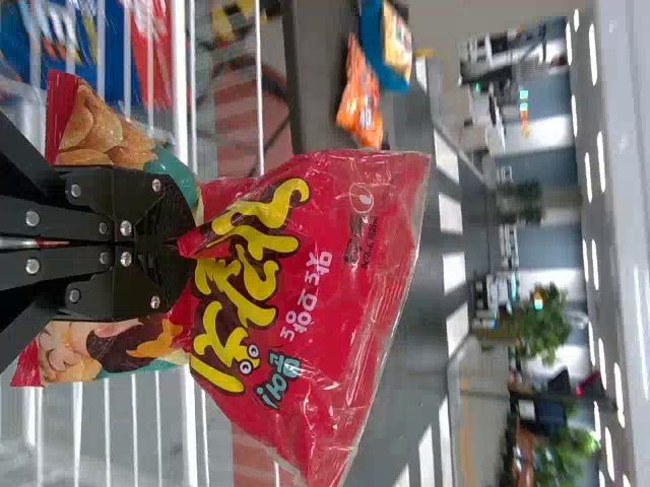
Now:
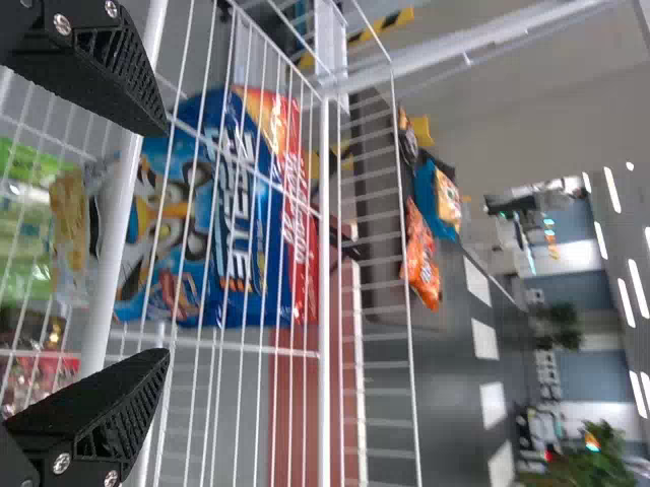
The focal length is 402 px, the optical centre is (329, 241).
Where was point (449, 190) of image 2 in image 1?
[398, 30]
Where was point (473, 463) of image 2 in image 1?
[432, 321]
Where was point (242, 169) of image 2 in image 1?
out of view
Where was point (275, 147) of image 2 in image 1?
out of view
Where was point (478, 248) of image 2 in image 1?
[449, 122]
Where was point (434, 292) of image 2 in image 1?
[374, 141]
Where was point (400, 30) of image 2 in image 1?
out of view
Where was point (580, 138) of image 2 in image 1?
out of view
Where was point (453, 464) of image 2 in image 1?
[412, 322]
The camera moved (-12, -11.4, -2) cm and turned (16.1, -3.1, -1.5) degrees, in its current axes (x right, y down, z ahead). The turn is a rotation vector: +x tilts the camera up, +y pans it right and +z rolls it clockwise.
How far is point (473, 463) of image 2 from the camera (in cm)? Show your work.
Same point in image 1: (432, 321)
Lens distortion: small
Without the rotation = (432, 321) rotated by (-16.1, 3.1, 1.5) degrees = (464, 455)
Shift in x = 464 - 473 = -9 px, too small to triangulate
Estimated depth ≈ 413.0 cm
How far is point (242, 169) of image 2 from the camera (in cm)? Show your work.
Same point in image 1: out of view, so can't triangulate
Estimated depth ≈ 42.6 cm
